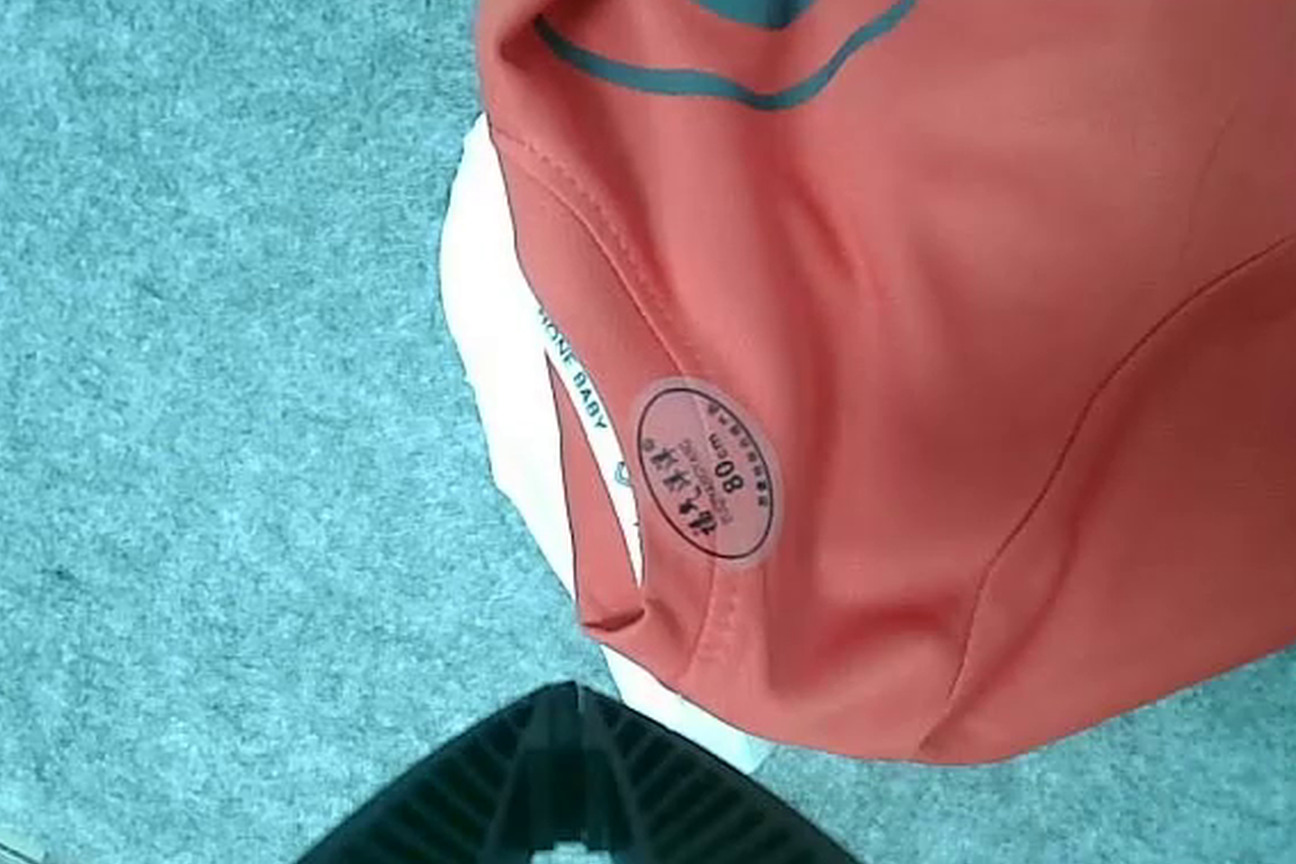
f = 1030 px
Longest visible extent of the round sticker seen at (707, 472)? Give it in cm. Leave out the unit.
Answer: 3.3
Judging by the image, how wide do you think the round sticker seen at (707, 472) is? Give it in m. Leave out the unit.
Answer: 0.022
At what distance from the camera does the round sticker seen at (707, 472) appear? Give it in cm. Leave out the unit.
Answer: 18.7
